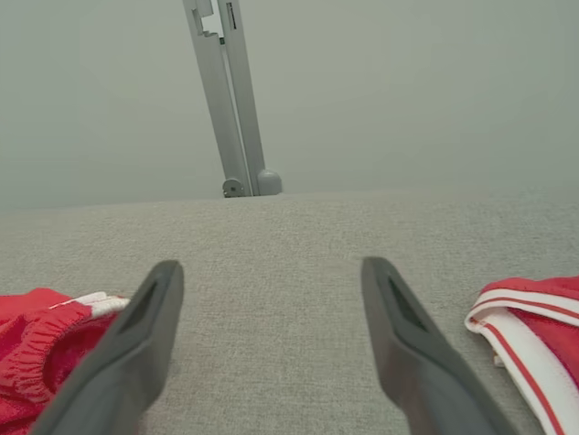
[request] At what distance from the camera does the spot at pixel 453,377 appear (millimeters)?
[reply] It's about 75 mm away.
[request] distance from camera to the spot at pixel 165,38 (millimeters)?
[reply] 654 mm.
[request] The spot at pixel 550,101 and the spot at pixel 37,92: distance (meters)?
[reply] Somewhere around 0.780 m.
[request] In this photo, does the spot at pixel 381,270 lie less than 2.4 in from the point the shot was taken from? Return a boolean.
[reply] False
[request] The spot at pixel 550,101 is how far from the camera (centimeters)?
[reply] Estimated at 65.7 cm.
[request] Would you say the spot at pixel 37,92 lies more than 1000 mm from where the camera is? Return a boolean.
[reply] False
